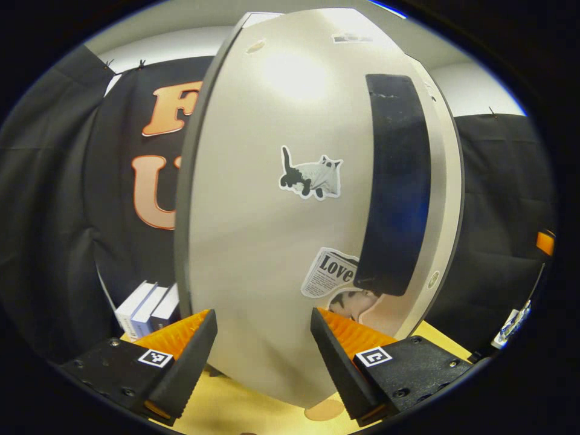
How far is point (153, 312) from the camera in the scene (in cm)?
23.5

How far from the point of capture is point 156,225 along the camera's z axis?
605 millimetres

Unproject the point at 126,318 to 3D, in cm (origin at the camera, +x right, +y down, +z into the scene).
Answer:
(-28.0, 20.7, 20.0)

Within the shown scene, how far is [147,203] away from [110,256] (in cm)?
35.0

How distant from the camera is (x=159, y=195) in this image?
59.2 cm

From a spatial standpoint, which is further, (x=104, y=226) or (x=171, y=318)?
(x=104, y=226)

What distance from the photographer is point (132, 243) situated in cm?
59.0

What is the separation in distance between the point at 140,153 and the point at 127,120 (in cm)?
24.4

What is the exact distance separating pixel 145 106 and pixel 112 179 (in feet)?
1.311

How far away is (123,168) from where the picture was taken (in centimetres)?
54.5

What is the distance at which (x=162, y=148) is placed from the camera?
0.573 meters

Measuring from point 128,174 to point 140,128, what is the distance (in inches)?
9.12

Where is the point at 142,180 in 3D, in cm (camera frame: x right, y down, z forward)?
(-55.7, -16.7, 56.6)

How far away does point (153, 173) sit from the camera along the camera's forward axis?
573mm

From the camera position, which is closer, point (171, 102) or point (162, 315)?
point (162, 315)

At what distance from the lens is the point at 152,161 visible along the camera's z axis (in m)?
0.564
